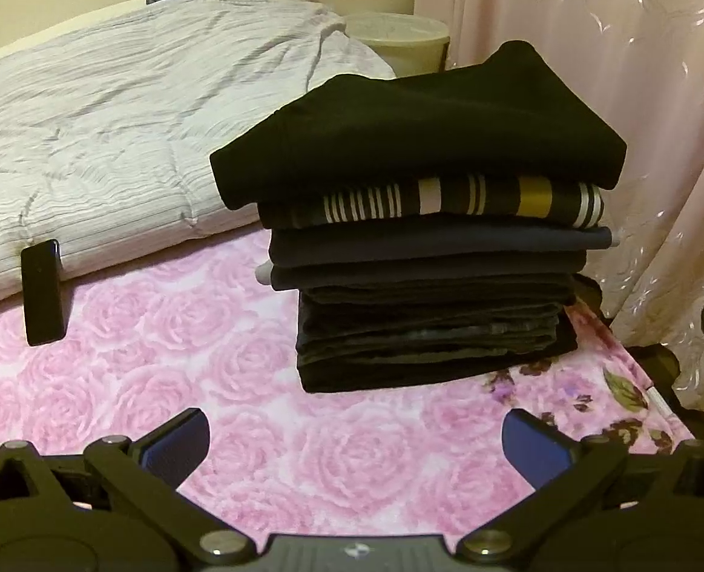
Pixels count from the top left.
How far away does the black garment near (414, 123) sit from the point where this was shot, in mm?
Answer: about 355 mm
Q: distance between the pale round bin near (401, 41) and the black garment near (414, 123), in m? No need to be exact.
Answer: about 1.36 m
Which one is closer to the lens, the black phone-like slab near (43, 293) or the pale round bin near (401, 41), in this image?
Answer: the black phone-like slab
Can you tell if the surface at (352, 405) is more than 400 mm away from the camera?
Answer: yes
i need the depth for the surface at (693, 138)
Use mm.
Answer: about 729 mm
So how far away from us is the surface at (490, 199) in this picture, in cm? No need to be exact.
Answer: about 38 cm
